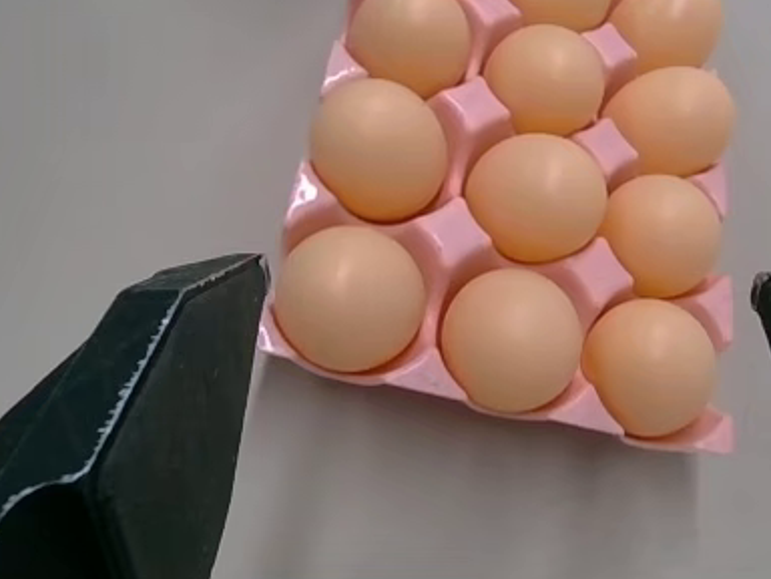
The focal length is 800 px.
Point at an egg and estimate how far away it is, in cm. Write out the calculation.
Position in the image: (510, 328)
Endpoints: (472, 279), (551, 398)
Span in the image = √((551 − 472)² + (398 − 279)²) = 143 px
Real span ≈ 3.8 cm
Distance = focal length × real span ÷ span in the image = 800 × 3.8 ÷ 143 = 21.3 cm
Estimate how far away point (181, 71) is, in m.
0.267
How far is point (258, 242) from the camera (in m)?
0.244
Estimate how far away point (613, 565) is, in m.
0.224
